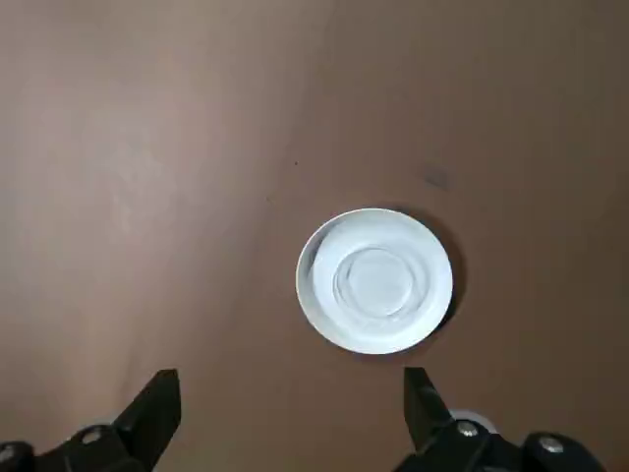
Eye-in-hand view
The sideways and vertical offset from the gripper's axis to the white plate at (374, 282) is 79 mm to the right and 36 mm down.
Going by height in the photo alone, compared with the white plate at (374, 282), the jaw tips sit lower.
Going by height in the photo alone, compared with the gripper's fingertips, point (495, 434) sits lower.
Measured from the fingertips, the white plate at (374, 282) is 319 mm away.
